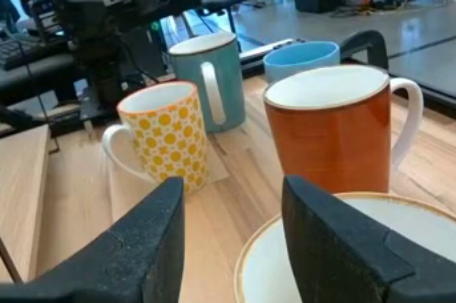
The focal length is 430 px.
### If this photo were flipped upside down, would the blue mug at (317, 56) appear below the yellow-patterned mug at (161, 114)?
yes

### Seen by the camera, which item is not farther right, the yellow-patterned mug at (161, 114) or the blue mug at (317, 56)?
the yellow-patterned mug

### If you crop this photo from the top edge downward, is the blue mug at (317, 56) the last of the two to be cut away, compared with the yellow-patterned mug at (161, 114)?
no

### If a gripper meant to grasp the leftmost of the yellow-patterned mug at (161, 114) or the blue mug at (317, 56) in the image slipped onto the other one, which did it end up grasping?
the blue mug

